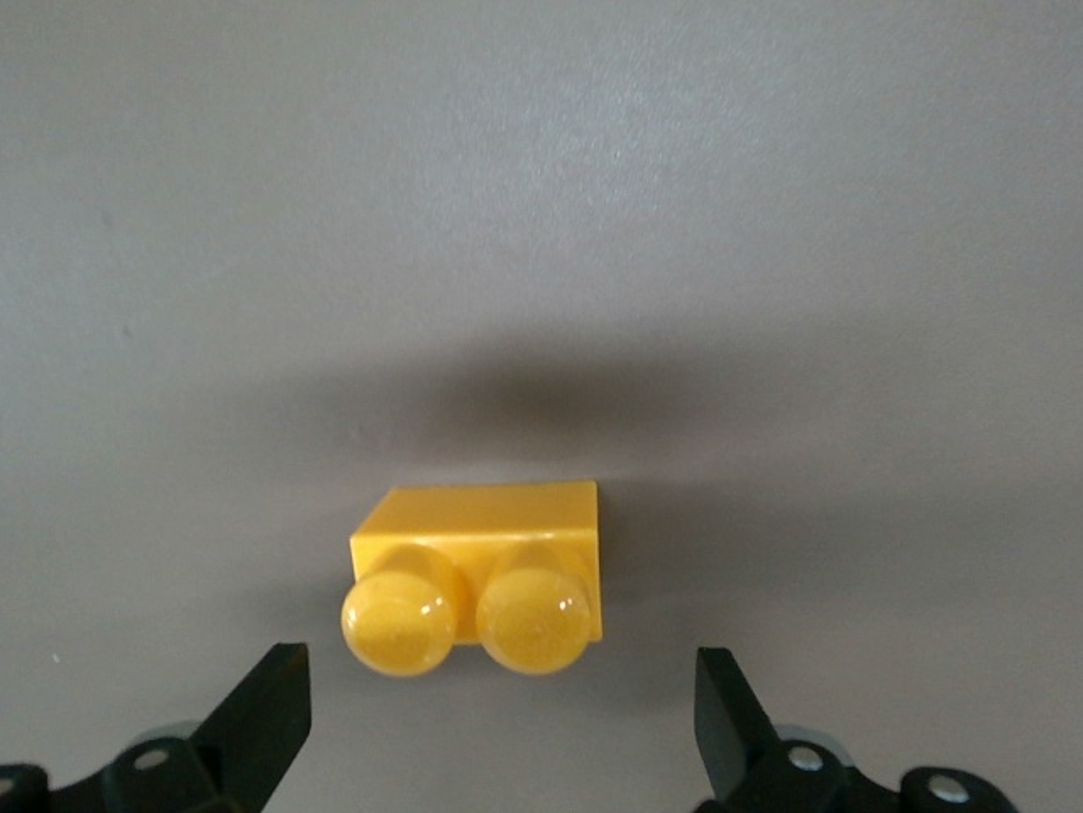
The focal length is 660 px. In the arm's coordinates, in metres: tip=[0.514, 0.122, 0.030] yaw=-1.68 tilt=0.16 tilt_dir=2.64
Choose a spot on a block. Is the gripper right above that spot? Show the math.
Block: pixel (476, 573)
Spot straight below the gripper: (520, 587)
Gap right in the image ≈ -0.006 m
Gap up in the image ≈ 0.025 m
Image right, in the arm's axes = (cos(yaw), sin(yaw)) = (cos(-1.68), sin(-1.68)) = (-0.109, -0.994)
Image up, in the arm's axes = (-sin(yaw), cos(yaw)) = (0.994, -0.109)
Move = gap right × image right + gap up × image up = -0.006 × (-0.109, -0.994) + 0.025 × (0.994, -0.109) = (0.026, 0.003) m
Target = tip + move = (0.514, 0.122) + (0.026, 0.003) = (0.540, 0.125) m
Distance to move = √(0.026² + 0.003²) = 0.026 m
Lined up (within 0.02 m)? 0.026 ≥ 0.02, so no
